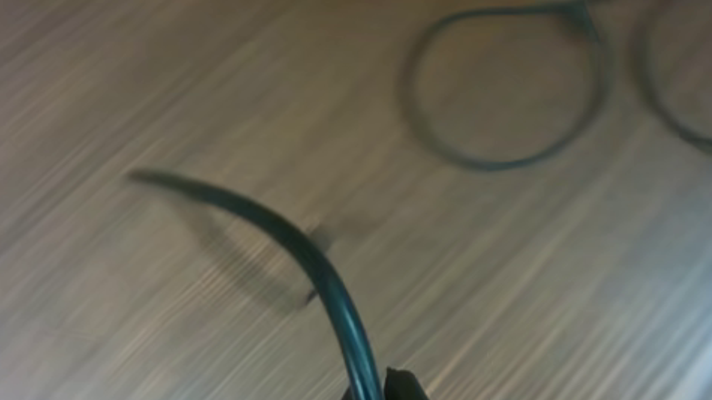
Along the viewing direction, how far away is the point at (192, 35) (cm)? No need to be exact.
Approximately 39 centimetres.
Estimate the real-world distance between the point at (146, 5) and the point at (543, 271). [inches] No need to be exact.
My estimate is 14 inches.
